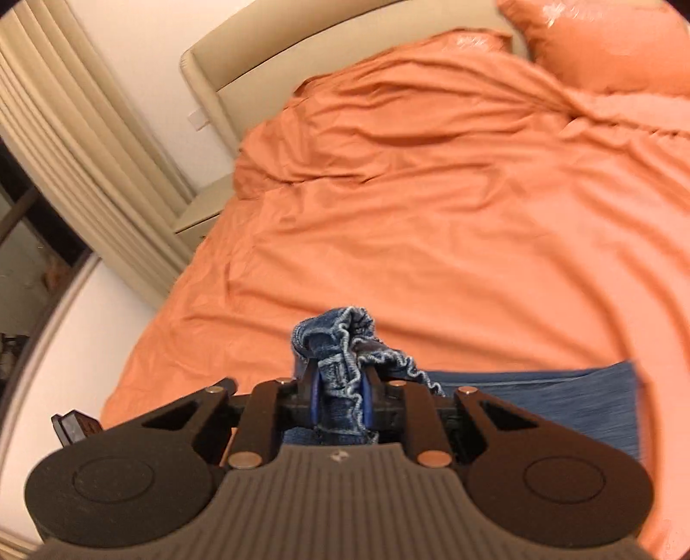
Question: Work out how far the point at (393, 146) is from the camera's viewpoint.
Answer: 66.1 cm

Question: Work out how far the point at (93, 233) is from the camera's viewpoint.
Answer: 99.2 cm

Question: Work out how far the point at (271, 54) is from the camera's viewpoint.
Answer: 87.9 cm

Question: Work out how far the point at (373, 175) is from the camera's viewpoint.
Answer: 66.0 cm

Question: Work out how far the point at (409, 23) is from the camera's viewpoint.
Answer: 68.9 cm

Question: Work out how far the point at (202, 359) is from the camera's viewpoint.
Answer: 53.1 cm

